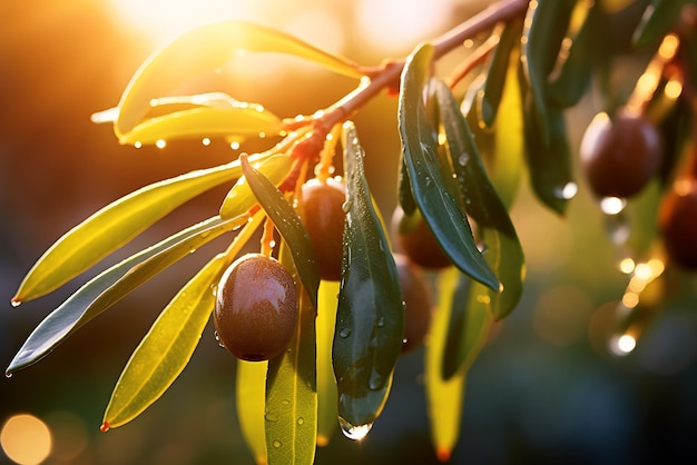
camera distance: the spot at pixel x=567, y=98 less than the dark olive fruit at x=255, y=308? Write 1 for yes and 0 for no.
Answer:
0
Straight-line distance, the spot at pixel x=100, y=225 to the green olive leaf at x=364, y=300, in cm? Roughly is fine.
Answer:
I get 6 cm.
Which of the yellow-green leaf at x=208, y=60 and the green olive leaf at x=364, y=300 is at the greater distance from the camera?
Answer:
The farther one is the yellow-green leaf.
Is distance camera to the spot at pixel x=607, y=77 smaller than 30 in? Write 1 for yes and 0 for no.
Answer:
1
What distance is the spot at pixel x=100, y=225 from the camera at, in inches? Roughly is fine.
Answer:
The depth is 10 in.
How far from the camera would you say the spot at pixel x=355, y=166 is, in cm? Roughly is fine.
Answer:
Close to 23 cm.
